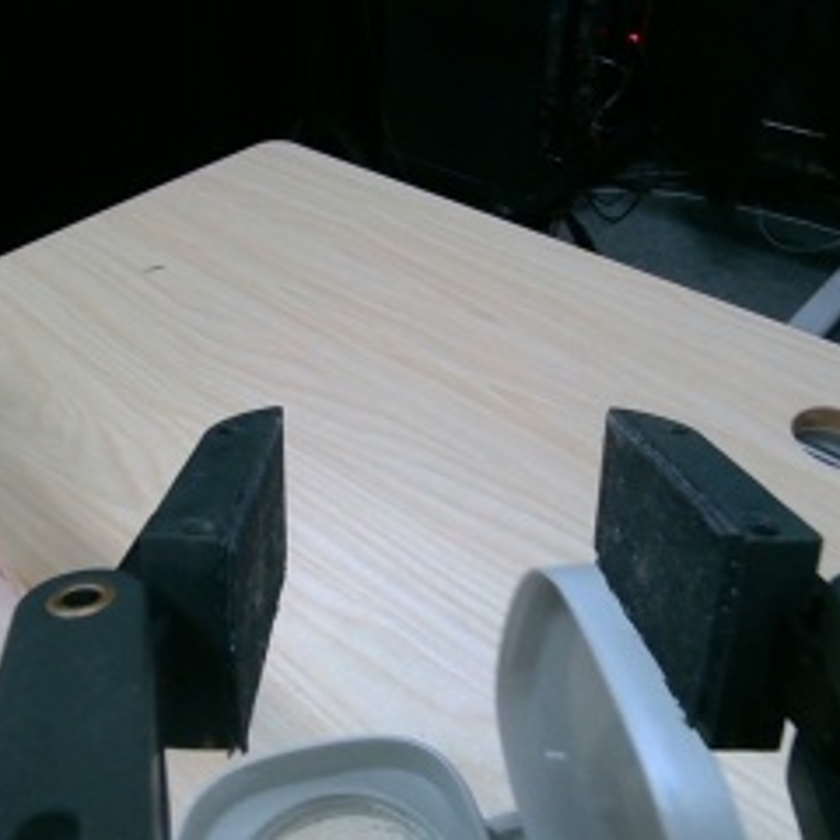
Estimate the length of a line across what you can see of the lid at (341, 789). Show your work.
Real size: about 6.4 cm
Edge pixels: (208, 789), (467, 789)
Apparent size = 467 - 208 = 259 px
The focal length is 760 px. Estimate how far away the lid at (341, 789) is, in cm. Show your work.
Depth = focal length * real size / apparent size = 760 * 6.4 / 259 = 18.8 cm
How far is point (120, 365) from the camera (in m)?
0.477
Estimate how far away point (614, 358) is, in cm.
46.3
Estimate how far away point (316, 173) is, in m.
0.663
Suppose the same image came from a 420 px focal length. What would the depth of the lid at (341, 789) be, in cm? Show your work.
Depth = focal length * real size / apparent size = 420 * 6.4 / 259 = 10.4 cm
